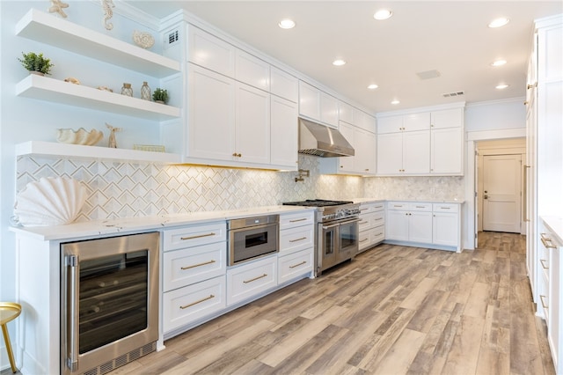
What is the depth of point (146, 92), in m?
2.678
